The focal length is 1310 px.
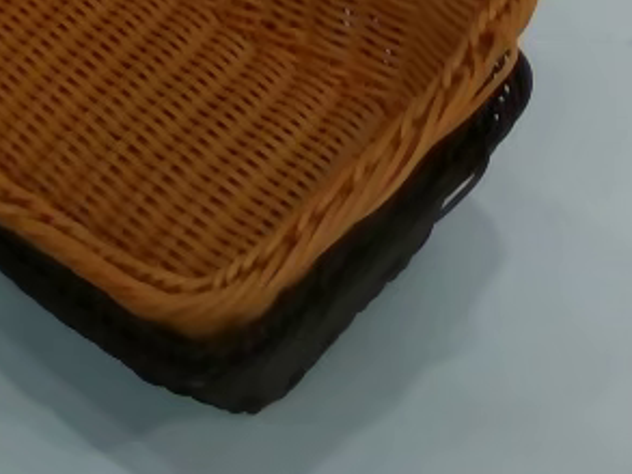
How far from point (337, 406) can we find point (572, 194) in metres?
0.150

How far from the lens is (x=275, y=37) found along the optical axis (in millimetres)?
573

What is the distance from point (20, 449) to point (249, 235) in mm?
127

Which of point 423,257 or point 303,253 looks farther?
point 423,257

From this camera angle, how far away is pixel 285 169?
0.533 metres

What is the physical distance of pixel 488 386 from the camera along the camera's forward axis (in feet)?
1.775

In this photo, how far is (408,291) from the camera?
0.568 metres

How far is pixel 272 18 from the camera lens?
570mm

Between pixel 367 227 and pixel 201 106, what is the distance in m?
0.143

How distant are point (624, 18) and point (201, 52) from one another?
0.708ft

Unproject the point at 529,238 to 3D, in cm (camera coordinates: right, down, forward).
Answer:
(9.2, 0.1, 58.6)

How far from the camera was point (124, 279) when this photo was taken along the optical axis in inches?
16.10

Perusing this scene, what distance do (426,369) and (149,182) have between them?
0.451ft

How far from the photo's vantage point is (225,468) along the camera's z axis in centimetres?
51.5

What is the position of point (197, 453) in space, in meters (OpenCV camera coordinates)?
(-0.047, 0.087, 0.520)

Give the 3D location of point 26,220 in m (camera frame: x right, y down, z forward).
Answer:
(-0.096, -0.006, 0.431)

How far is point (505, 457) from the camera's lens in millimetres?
521

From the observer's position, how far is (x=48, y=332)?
55.2 centimetres
